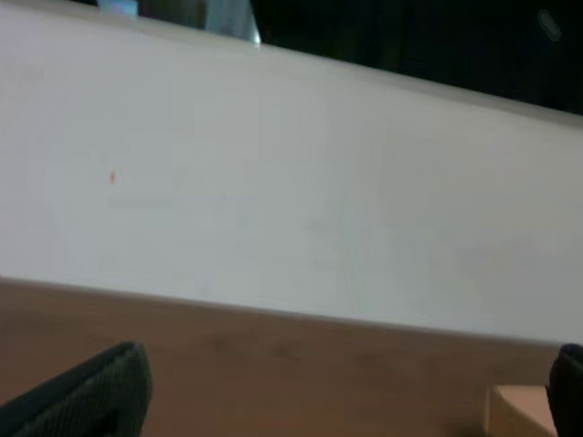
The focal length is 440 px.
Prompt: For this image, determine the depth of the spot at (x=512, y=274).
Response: 26.4 inches.

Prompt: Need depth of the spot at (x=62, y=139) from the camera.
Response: 24.1 inches.

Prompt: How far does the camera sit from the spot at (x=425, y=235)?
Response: 25.6 inches.

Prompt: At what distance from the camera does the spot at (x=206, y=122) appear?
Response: 23.9 inches.

